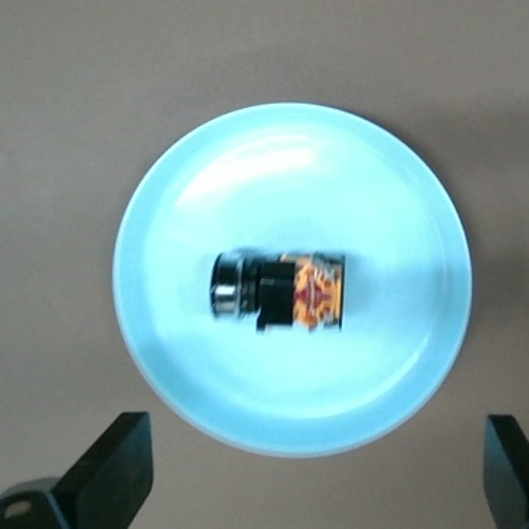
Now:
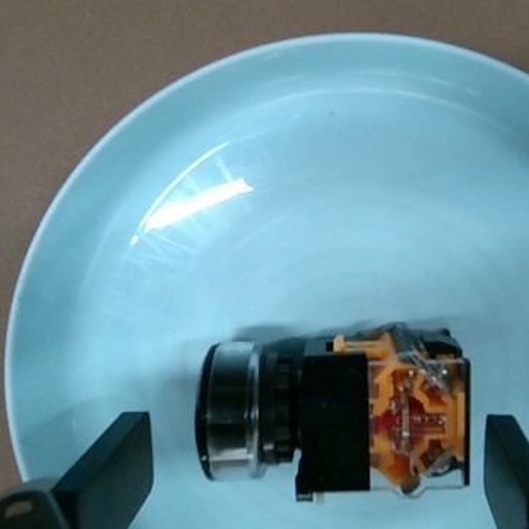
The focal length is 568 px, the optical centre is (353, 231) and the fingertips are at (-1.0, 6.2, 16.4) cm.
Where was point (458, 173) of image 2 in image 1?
[354, 175]
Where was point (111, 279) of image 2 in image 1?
[169, 218]
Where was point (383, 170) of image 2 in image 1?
[315, 172]
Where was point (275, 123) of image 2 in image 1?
[256, 145]
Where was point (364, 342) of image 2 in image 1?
[297, 257]
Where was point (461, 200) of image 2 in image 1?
[355, 190]
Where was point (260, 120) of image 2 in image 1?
[249, 144]
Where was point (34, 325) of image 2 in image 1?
[129, 240]
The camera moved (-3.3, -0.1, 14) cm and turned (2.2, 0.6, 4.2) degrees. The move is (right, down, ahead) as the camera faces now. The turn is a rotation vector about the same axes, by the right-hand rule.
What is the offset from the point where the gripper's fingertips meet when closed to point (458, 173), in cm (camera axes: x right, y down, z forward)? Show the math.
Match in image 1: (354, 175)
Lens distortion: small
With the camera's turn undone = (354, 175) rotated by (-2.2, -0.6, -4.2) degrees = (345, 197)
Disparity in x = 345 - 458 = -113 px
Pixels from centre = 345 - 353 = -8 px
Depth = (focal length * move right - pixels from centre * move ahead) / disparity = (568 * (-3.3) - (-8) * 14) / (-113) = (-1874.4 - (-112)) / (-113) = -1762.4 / (-113) = 15.6 cm
Right of the camera = (x - centre x) * depth / focal length = (458 - 353) * 15.6 / 568 = 2.9 cm
Down from the camera = (y - centre y) * depth / focal length = (173 - 231) * 15.6 / 568 = -1.6 cm
From the fingertips = (right, down, depth) - fingertips = (2.9, -1.6, 15.6) - (-1.0, 6.2, 16.4) = (3.9, -7.8, -0.8) cm
Would closing now pinch that exact spot? no
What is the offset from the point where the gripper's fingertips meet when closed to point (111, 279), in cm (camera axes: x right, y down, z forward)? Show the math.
Match in image 1: (169, 218)
Lens distortion: small
With the camera's turn undone = (169, 218) rotated by (-2.2, -0.6, -4.2) degrees = (163, 254)
Disparity in x = 163 - 111 = 52 px
Pixels from centre = 163 - 353 = -190 px
Depth = (focal length * move right - pixels from centre * move ahead) / disparity = (568 * (-3.3) - (-190) * 14) / 52 = (-1874.4 - (-2660)) / 52 = 785.6 / 52 = 15.1 cm
Right of the camera = (x - centre x) * depth / focal length = (111 - 353) * 15.1 / 568 = -6.4 cm
Down from the camera = (y - centre y) * depth / focal length = (279 - 231) * 15.1 / 568 = 1.3 cm
From the fingertips = (right, down, depth) - fingertips = (-6.4, 1.3, 15.1) - (-1.0, 6.2, 16.4) = (-5.4, -4.9, -1.3) cm
Would closing now pinch that exact spot? no
